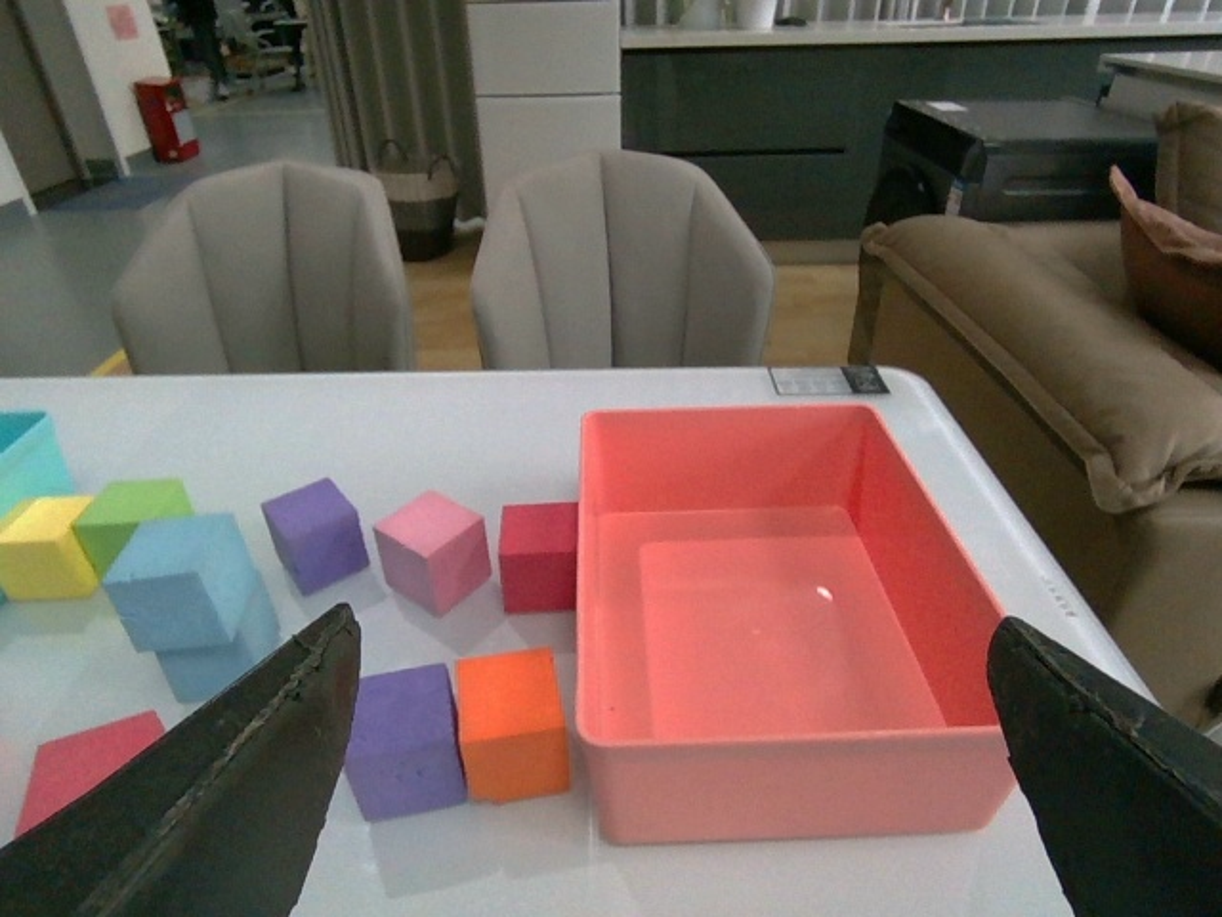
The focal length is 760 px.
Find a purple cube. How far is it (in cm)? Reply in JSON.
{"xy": [401, 763], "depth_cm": 41.9}
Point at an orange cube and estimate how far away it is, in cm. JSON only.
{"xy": [510, 715], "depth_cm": 43.3}
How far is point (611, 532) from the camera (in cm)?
66.5
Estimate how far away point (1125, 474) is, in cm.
93.6
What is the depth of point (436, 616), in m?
0.589
